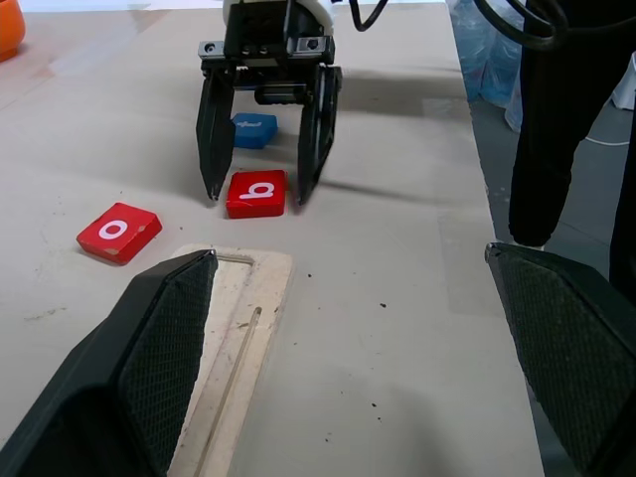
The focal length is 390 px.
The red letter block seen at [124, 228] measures 32 mm across.
